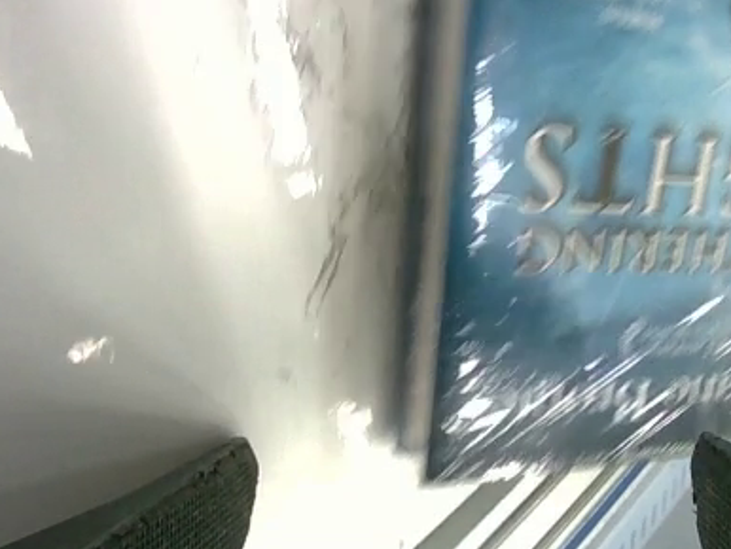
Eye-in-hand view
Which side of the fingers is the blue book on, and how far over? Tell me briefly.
Roughly 44 mm to the right.

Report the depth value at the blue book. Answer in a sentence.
It's about 154 mm away.

